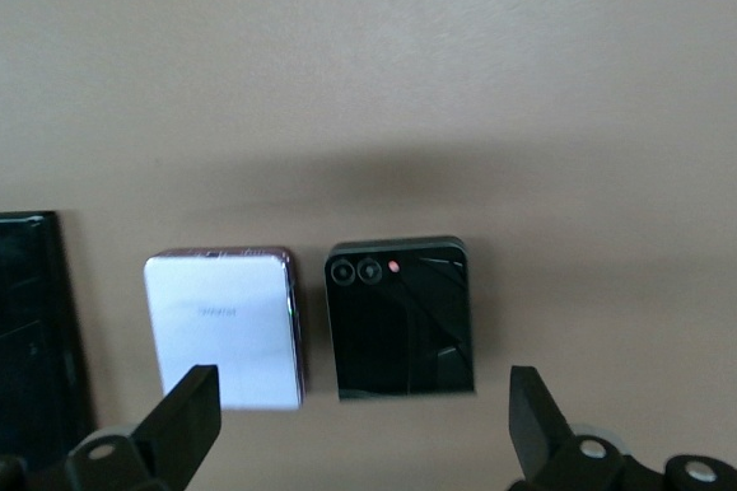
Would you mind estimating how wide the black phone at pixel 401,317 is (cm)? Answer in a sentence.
Edge to edge, the black phone at pixel 401,317 spans 6.9 centimeters.

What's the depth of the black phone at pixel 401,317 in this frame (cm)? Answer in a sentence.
Measured from the camera, the black phone at pixel 401,317 is 24.3 centimeters away.

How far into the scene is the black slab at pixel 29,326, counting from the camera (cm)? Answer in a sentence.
The black slab at pixel 29,326 has a depth from the camera of 26.2 centimeters.

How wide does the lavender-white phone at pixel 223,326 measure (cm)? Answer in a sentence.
Width-wise, the lavender-white phone at pixel 223,326 comes in at 7.6 centimeters.

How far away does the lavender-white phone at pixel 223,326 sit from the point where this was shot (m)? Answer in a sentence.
The lavender-white phone at pixel 223,326 lies at roughly 0.250 meters from the camera.

